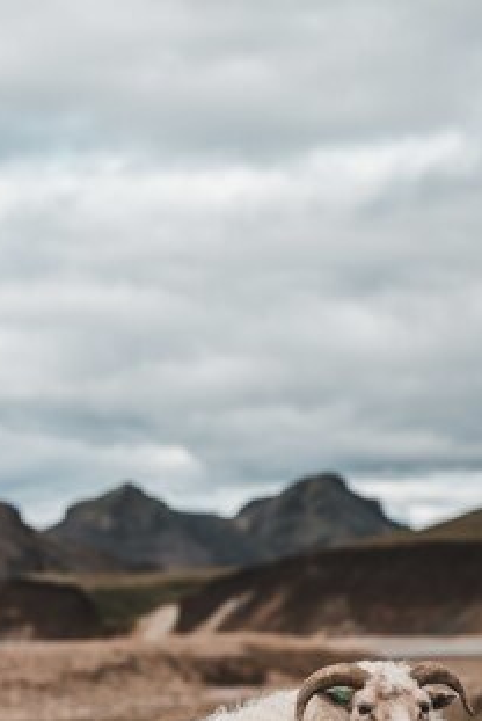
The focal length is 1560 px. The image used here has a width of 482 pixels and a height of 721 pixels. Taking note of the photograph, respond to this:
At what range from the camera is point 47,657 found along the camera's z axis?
42019 millimetres

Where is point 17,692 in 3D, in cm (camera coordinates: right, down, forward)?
(-567, 840, 3928)

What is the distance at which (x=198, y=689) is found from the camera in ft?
135

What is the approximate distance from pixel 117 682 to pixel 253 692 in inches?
166

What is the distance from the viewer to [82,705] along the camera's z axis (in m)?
37.1

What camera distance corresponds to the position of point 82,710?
3577 centimetres

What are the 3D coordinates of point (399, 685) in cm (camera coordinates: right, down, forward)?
(105, 215, 1020)

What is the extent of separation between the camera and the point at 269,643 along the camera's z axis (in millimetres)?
45874

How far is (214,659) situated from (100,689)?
437cm

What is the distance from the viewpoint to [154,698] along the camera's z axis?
126 feet

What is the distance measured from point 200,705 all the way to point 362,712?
26085mm

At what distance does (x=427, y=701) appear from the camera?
1030cm

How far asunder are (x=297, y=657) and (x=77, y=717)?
1309 centimetres

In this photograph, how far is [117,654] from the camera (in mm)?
42686

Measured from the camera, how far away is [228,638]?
4579 cm

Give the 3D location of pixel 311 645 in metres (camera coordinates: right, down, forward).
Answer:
(2.15, 8.71, 47.23)
